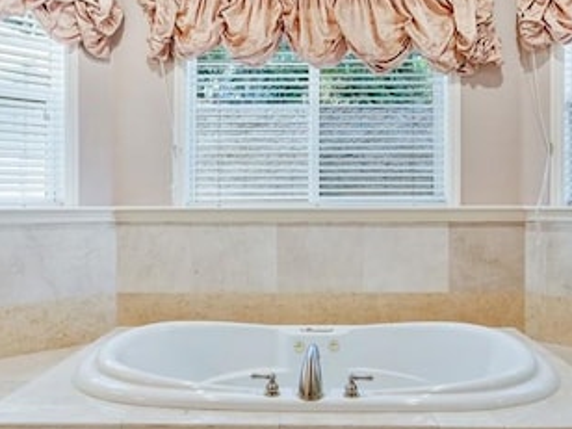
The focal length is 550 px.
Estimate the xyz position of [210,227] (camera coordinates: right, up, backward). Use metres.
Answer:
(-0.37, -0.06, -2.74)

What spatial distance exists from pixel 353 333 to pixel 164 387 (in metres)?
0.99

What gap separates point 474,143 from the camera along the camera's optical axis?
8.93 ft

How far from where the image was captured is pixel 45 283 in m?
2.59

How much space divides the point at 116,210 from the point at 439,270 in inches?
63.8

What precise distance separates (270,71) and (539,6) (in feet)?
4.41

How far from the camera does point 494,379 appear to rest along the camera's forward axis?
5.78 ft

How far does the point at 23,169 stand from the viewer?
261 centimetres

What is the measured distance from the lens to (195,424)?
162 centimetres

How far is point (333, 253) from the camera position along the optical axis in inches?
107

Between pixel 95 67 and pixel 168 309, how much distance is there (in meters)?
1.26

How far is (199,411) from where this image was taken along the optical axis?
1.69 meters

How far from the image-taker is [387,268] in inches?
106

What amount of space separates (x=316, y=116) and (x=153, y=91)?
0.84 metres

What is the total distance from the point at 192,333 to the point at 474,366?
1.23 meters

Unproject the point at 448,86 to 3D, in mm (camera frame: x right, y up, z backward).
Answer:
(829, 652, -2734)

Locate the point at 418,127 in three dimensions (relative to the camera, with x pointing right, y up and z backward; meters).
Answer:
(0.68, 0.45, -2.76)

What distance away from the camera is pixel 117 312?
109 inches
